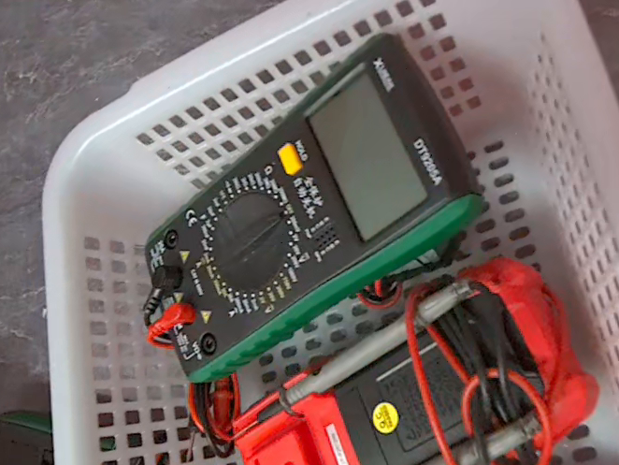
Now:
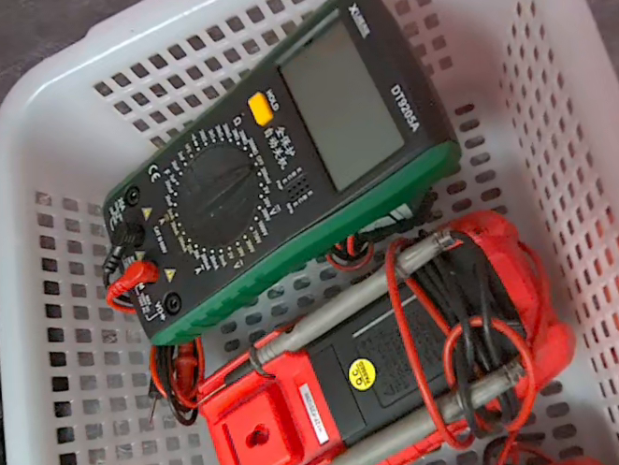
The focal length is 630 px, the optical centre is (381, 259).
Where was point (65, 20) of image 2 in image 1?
[175, 14]
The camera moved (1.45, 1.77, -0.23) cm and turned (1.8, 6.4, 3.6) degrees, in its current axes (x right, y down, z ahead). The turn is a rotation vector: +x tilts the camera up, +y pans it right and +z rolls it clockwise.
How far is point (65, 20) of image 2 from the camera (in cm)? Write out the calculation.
Match in image 1: (175, 14)
Lens distortion: small, but non-square pixels can throw off triangulation
Estimated depth ≈ 43.8 cm
